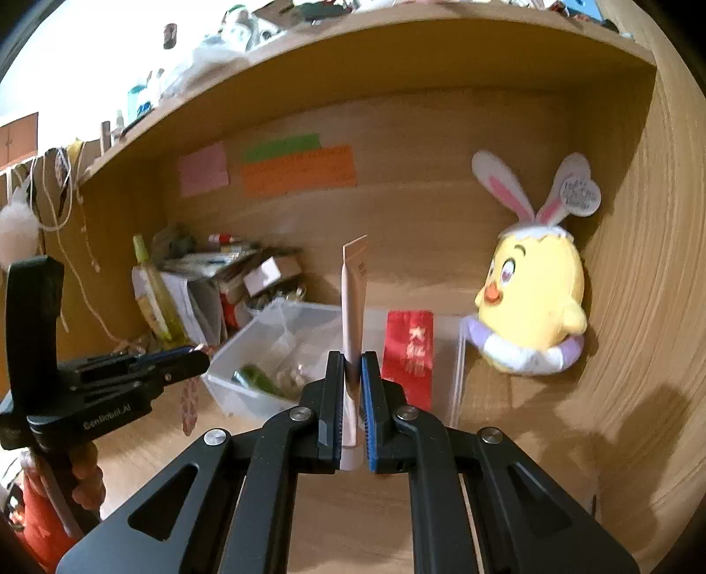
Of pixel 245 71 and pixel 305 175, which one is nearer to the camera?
pixel 245 71

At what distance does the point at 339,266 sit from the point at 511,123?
0.35m

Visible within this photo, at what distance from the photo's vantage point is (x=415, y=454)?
0.211 ft

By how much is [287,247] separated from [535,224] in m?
0.39

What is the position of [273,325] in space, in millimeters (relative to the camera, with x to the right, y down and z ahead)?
(-107, 46, 374)

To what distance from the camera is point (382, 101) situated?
30.6cm

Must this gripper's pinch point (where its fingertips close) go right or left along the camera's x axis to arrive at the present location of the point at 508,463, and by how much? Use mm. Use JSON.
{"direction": "right", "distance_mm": 40}

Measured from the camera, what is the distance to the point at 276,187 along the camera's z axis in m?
0.42

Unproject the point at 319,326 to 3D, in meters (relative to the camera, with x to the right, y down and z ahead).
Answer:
(-0.040, 0.046, 0.373)

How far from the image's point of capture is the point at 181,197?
48.8 centimetres

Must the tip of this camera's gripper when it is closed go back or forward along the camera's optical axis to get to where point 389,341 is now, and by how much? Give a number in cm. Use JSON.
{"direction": "forward", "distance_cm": 17.0}

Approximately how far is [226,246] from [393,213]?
30.4 cm

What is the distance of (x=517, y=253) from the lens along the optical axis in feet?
0.81

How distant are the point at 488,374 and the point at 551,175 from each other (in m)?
0.28

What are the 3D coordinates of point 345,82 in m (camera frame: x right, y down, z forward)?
(-0.004, -0.234, 0.238)

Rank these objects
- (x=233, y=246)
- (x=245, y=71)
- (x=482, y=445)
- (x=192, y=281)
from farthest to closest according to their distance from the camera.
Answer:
(x=233, y=246)
(x=192, y=281)
(x=245, y=71)
(x=482, y=445)

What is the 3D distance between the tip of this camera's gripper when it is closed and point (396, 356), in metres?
0.17

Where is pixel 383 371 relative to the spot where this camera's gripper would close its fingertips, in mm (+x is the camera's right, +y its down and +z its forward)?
(36, 47, 151)

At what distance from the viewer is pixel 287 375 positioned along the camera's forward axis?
33.0cm

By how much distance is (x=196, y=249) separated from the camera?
0.52m

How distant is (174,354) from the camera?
172mm

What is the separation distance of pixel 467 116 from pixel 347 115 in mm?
167

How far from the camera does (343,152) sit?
36.0cm

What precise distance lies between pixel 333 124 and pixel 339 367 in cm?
36.2

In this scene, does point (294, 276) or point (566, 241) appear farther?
point (294, 276)

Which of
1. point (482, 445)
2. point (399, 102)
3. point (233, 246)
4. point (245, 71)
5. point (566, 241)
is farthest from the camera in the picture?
point (233, 246)

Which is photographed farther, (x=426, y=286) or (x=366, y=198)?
(x=426, y=286)
